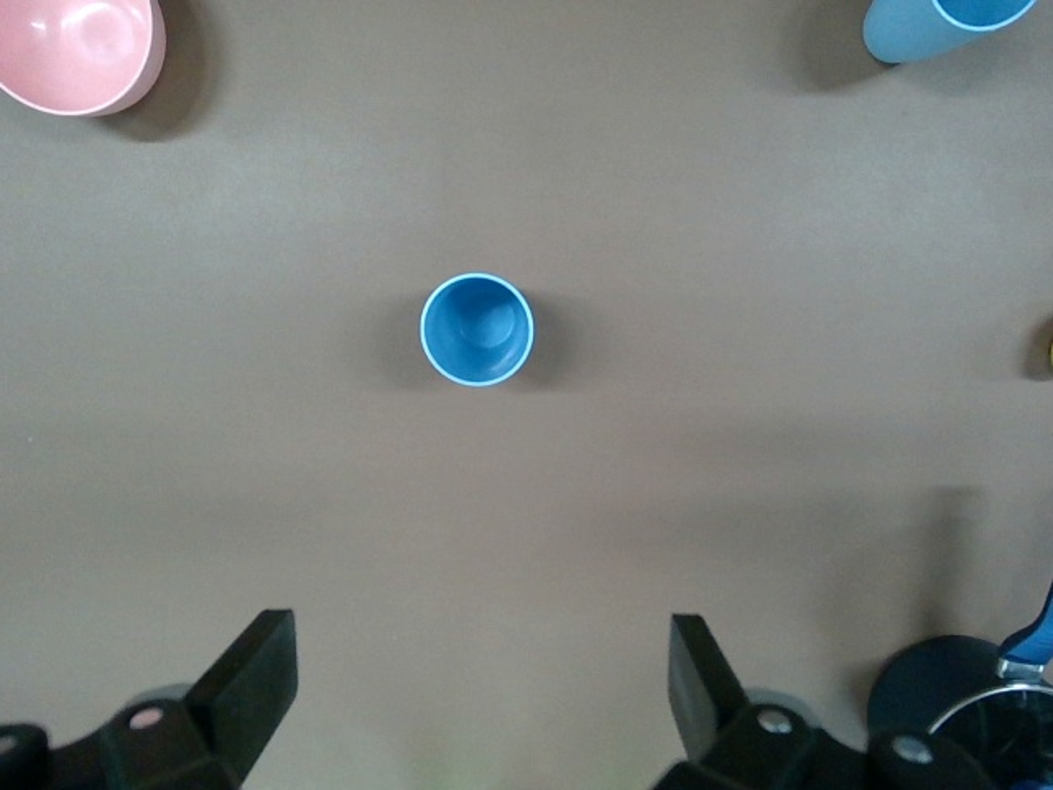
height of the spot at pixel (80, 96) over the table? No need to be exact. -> Its height is 2 centimetres.
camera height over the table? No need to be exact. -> It's 55 centimetres up.
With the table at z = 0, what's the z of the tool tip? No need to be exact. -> I'd estimate 40 centimetres.
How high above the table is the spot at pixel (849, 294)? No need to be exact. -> Its height is 0 centimetres.
